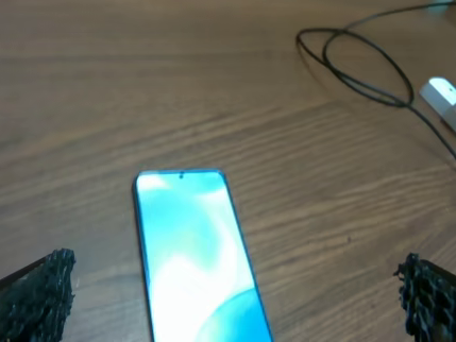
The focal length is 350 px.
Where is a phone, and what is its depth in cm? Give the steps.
Pixel: (204, 301)
Edges: (144, 264), (246, 251)
Apparent span = sqrt((246 - 144)**2 + (264 - 251)**2) = 103 px
Physical span ~ 7.3 cm
Depth = focal length * physical span / apparent span = 350 * 7.3 / 103 = 24.8 cm
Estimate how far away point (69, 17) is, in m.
0.362
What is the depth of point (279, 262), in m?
0.272
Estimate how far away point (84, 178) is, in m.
0.257
